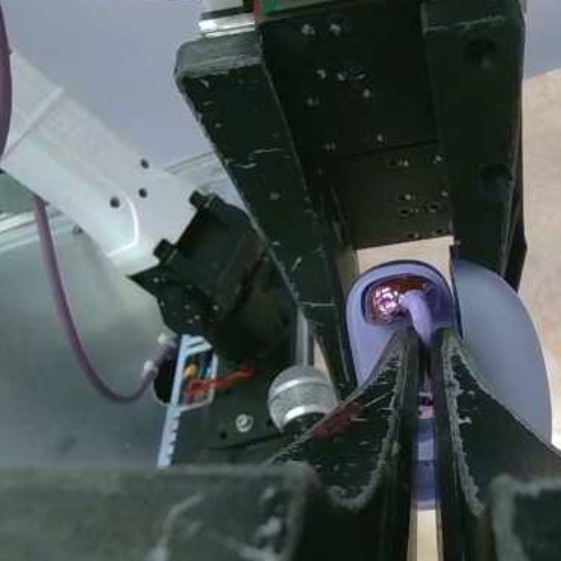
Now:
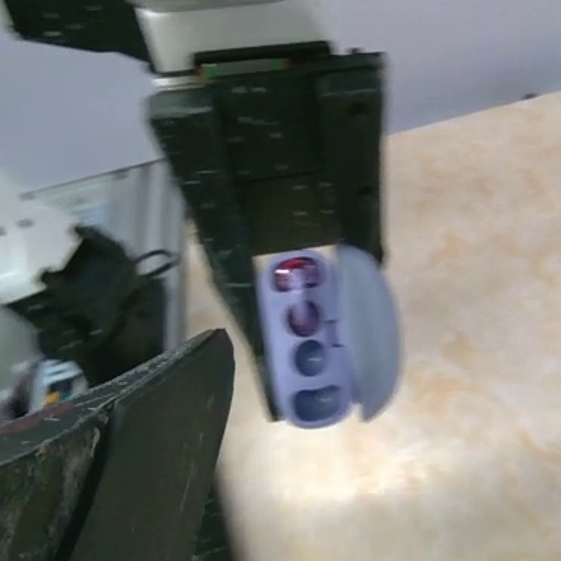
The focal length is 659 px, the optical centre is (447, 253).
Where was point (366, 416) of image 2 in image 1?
moved
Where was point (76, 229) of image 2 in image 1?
[191, 199]
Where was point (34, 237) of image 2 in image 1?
[148, 208]
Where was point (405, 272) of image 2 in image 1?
[549, 232]
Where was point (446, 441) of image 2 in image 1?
out of view
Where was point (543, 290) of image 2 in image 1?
out of view
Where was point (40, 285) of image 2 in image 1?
[155, 259]
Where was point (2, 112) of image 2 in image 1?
[143, 86]
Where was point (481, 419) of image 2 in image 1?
out of view
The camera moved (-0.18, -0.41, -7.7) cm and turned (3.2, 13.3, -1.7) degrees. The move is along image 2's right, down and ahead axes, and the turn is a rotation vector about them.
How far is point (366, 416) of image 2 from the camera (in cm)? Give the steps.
Same point in image 1: it moved, so can't triangulate
Depth by eye ~ 21.8 cm
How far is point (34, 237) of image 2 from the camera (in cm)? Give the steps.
Same point in image 1: (148, 208)
Lens distortion: too large to triangulate
Depth by eye ~ 46.4 cm
